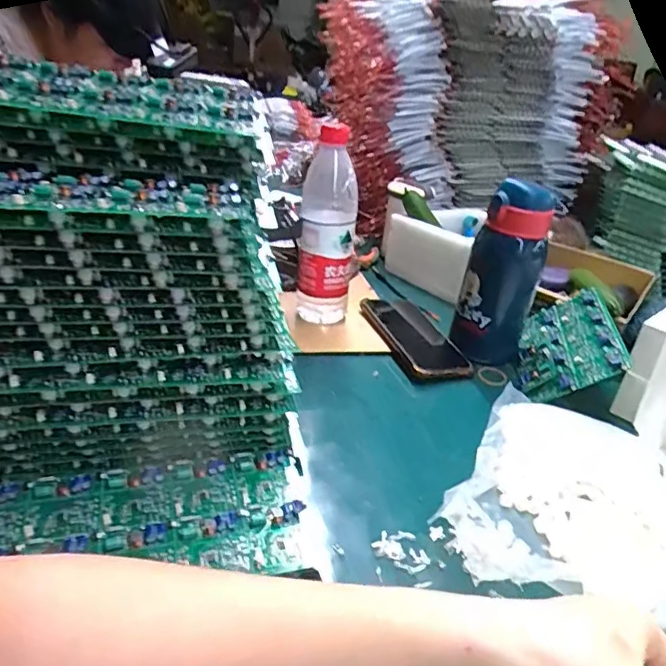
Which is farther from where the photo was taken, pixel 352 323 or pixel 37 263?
pixel 352 323

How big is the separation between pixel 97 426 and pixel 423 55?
77.8cm

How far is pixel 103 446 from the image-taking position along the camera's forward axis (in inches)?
15.93

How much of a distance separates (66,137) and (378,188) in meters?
0.723

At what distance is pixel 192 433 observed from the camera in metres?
0.415

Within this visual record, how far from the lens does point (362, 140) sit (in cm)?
97.6

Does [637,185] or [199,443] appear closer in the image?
[199,443]

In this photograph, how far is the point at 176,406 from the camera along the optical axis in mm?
401

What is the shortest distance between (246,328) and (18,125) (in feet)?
0.732

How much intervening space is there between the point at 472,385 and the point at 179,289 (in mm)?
346

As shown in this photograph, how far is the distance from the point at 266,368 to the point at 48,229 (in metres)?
0.173

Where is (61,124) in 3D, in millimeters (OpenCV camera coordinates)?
(-199, -153, 403)

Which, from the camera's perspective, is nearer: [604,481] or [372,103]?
[604,481]

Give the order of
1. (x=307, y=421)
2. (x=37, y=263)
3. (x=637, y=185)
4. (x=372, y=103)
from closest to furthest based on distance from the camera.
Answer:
(x=37, y=263) → (x=307, y=421) → (x=637, y=185) → (x=372, y=103)

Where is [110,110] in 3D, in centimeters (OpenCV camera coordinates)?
(-17.6, -17.6, 43.3)

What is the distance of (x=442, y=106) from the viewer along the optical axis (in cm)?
90.9

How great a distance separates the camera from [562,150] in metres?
1.005

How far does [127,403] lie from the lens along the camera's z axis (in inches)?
15.27

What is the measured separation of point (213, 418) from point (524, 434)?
0.284m

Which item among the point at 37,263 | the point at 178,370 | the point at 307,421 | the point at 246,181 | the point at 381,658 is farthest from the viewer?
the point at 307,421

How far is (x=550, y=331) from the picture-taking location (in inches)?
25.64

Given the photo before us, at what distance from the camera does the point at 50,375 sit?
367mm

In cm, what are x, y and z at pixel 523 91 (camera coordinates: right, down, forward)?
(32.3, -41.0, 93.1)
